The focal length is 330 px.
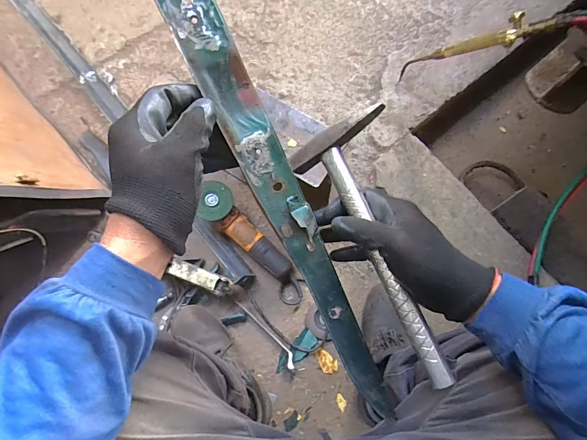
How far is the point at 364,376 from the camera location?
400 mm

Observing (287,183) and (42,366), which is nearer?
(42,366)

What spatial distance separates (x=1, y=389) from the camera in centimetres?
21.9

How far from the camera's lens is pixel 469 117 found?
40.47 inches

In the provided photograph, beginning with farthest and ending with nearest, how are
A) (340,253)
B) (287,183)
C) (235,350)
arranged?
(235,350)
(340,253)
(287,183)

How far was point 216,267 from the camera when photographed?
800 millimetres

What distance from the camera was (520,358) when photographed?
10.37 inches

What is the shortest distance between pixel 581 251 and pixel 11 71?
1.64 meters

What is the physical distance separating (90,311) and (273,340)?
0.60 metres

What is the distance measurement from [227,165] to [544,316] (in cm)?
30.5

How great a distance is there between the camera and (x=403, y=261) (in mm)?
289

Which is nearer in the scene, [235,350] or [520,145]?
[235,350]

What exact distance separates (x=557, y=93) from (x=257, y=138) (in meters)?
0.68

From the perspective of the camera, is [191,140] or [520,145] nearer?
[191,140]

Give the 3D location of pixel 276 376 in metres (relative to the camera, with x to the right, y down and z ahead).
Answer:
(-0.039, 0.360, 0.753)

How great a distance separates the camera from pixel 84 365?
23.6cm

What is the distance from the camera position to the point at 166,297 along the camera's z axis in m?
0.79

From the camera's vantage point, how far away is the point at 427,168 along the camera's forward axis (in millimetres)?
880

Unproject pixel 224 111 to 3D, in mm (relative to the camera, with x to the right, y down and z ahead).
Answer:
(-65, -101, 306)

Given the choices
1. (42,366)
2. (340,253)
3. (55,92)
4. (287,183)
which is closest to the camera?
(42,366)

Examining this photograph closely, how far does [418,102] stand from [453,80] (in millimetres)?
114

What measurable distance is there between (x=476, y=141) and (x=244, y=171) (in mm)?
958

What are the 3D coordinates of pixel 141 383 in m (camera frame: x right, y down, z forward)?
(-0.148, 0.160, 0.321)
